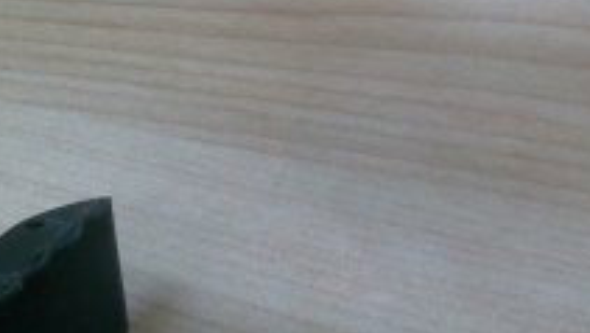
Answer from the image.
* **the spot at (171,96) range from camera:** 5 in
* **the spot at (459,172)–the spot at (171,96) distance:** 2 in
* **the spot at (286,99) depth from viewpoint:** 5 in
